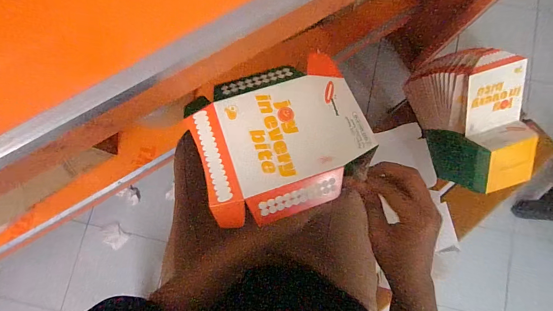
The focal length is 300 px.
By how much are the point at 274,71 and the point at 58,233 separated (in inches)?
40.91

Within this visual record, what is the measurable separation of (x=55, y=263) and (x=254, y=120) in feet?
3.56

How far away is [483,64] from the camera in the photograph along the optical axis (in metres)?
0.47

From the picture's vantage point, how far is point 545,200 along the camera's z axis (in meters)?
1.11

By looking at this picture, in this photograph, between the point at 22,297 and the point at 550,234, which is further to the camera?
the point at 550,234

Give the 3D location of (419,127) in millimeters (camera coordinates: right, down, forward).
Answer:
(308, -61, 640)

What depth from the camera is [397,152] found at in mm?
677

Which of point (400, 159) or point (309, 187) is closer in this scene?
point (309, 187)

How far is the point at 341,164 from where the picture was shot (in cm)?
30.5

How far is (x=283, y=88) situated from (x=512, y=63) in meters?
0.40

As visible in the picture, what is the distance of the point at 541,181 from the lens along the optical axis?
1.05m

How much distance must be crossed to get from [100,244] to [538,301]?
1.64 meters

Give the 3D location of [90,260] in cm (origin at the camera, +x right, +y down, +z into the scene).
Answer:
(-63.6, 35.9, 101.9)

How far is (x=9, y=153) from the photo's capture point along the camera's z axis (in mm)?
224

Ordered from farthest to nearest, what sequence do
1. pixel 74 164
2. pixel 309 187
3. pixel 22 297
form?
1. pixel 22 297
2. pixel 74 164
3. pixel 309 187

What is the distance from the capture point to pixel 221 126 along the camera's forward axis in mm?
311

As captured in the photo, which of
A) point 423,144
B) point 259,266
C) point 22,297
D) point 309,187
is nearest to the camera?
point 309,187

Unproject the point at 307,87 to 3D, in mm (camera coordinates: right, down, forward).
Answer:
(35, -76, 330)

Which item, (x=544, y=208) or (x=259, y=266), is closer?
(x=259, y=266)

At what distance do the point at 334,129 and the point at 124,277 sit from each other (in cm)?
102.8

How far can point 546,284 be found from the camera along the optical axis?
1.14 meters

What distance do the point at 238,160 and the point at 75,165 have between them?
758 mm

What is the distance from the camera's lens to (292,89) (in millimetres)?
327
